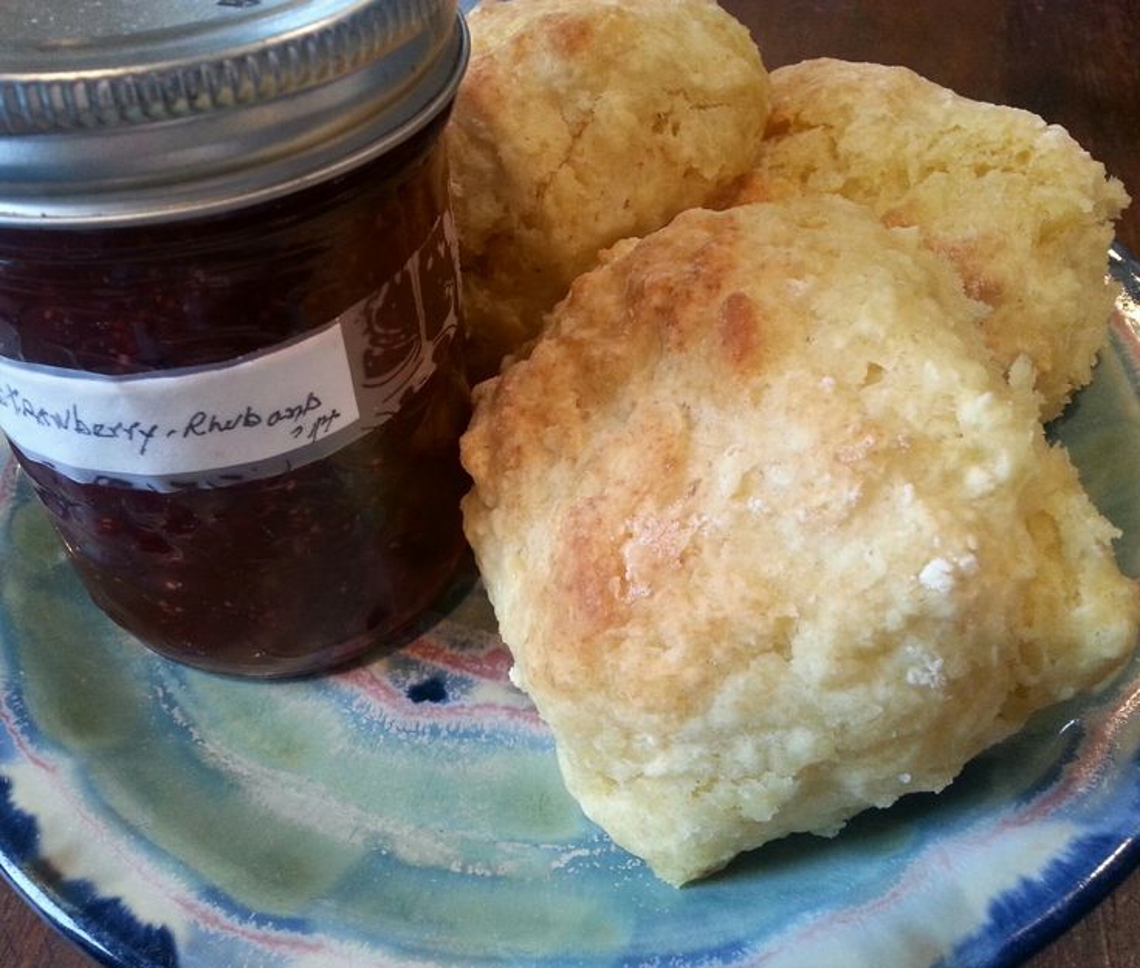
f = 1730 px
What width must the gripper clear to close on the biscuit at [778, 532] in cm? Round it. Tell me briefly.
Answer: roughly 7cm
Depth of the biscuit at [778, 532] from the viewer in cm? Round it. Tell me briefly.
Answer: 22cm or so.
